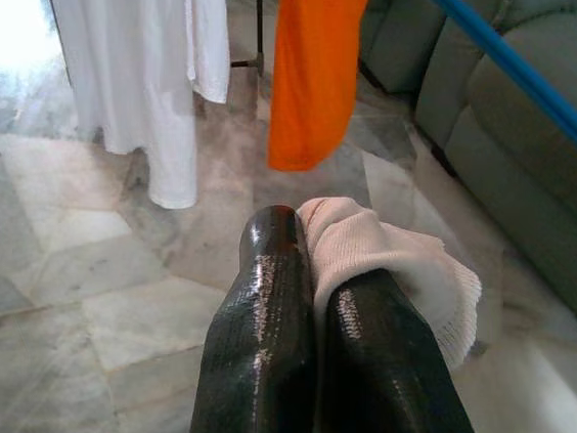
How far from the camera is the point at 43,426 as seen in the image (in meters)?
0.67

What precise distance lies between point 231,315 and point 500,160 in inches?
40.81

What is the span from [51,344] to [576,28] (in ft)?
4.04

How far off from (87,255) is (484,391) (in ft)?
2.81

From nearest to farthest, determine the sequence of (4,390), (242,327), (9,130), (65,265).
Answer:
(242,327)
(4,390)
(65,265)
(9,130)

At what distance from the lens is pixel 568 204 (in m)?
0.85

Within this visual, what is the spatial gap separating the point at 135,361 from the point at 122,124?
42.7 centimetres

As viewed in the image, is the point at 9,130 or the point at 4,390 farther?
the point at 9,130

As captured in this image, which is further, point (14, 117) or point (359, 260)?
point (14, 117)

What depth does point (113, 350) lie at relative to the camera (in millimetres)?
755

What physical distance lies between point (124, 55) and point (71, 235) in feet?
1.40

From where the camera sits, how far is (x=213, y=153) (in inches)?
42.59

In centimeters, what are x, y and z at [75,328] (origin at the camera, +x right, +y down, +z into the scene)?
(-39.8, 20.8, 76.8)

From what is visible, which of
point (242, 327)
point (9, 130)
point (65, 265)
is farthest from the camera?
point (9, 130)

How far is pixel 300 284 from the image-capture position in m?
0.07

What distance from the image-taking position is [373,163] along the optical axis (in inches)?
46.29

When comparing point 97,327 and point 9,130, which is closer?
point 97,327

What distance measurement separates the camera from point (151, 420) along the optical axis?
0.70 metres

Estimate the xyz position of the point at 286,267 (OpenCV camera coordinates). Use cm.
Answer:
(0.0, 0.8, 7.0)

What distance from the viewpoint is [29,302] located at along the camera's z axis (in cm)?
78.1

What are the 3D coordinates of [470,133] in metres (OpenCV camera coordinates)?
(0.449, -0.206, 1.031)

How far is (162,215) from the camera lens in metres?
0.94

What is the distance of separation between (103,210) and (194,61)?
1.519 ft
